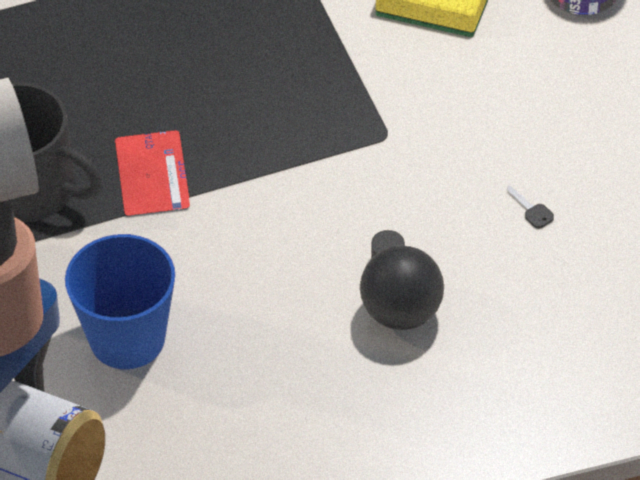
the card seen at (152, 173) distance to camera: 7.0 ft
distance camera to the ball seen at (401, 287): 6.5 ft
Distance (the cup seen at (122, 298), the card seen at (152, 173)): 0.5 ft
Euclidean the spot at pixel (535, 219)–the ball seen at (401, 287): 0.6 ft
